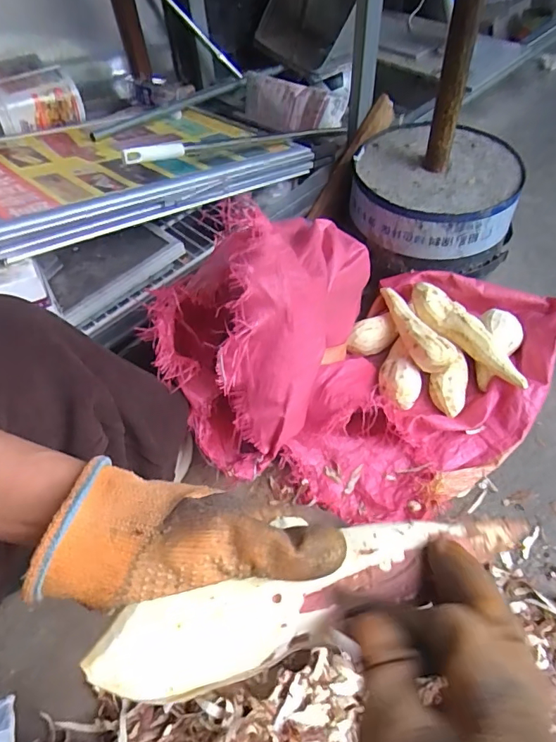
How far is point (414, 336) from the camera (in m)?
0.85
